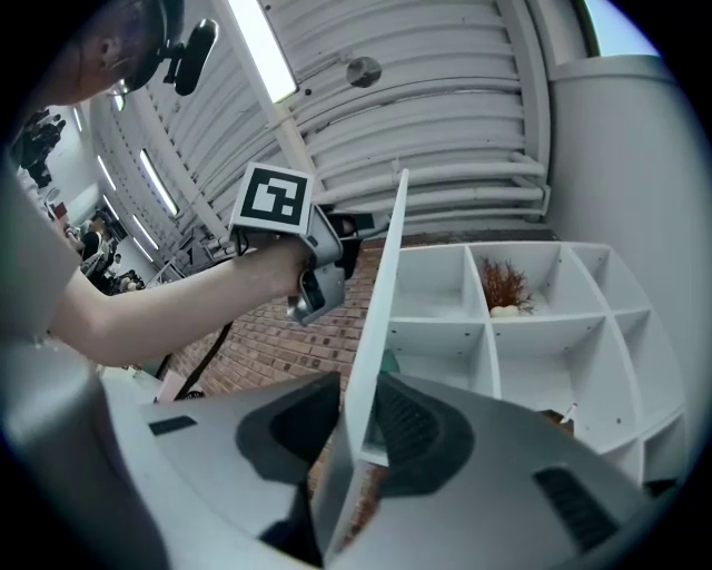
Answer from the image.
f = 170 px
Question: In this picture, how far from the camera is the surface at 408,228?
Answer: It's 125.8 cm away.

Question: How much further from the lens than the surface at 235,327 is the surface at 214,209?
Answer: Close to 88.9 cm.

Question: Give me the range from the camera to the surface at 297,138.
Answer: 110.6 cm.

